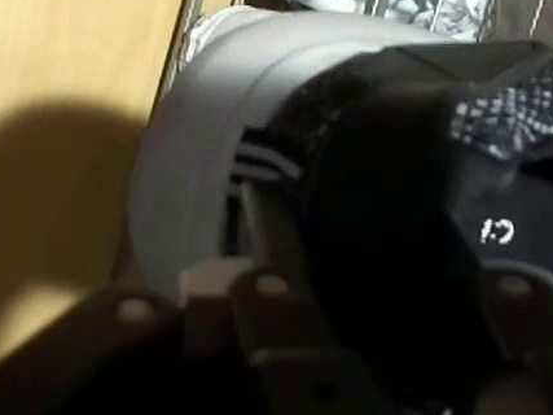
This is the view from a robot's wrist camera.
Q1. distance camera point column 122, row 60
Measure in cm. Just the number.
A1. 63.9

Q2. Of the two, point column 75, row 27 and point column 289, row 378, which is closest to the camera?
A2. point column 289, row 378

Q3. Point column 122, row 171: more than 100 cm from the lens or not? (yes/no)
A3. no

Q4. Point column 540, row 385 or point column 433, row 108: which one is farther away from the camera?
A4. point column 433, row 108

